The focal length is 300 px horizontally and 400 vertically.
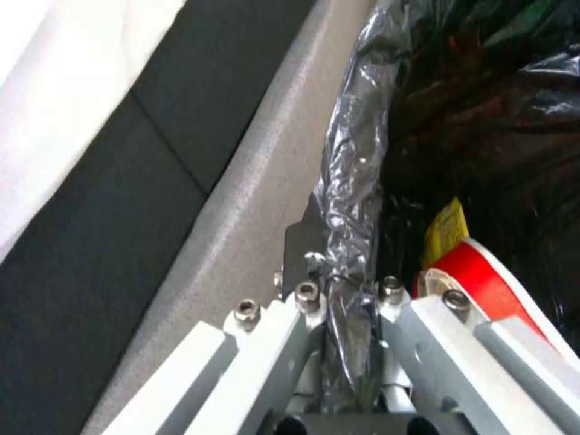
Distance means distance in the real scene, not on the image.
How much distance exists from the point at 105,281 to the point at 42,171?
0.333 feet

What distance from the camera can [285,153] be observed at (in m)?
0.39

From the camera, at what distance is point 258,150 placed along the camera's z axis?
365 mm

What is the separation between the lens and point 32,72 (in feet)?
0.53

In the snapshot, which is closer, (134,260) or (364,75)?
(364,75)

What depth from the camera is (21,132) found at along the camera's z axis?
16.4 centimetres

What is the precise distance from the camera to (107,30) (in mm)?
194

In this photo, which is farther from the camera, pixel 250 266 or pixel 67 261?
pixel 250 266

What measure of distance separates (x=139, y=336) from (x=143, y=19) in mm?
224

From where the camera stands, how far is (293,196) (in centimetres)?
43.9

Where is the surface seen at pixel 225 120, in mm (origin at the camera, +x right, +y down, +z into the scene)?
(-75, -90, 345)

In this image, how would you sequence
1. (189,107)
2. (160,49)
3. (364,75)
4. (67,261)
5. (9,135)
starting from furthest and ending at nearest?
(189,107) → (160,49) → (67,261) → (9,135) → (364,75)

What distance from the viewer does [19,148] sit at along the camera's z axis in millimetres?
166

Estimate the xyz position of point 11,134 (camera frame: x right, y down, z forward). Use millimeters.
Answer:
(-153, -37, 160)

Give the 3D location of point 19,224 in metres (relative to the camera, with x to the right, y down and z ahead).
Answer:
(-0.173, 0.001, 0.185)

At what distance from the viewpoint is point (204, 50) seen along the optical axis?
0.30 m

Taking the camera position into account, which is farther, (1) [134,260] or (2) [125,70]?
(1) [134,260]

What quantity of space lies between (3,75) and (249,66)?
24.8cm

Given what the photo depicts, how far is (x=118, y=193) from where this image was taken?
0.26m

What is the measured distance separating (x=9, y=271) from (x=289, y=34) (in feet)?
1.19

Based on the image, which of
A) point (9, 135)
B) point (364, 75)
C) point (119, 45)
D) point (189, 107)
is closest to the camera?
point (364, 75)

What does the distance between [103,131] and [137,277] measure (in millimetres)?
110

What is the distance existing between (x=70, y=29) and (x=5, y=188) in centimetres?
7.9
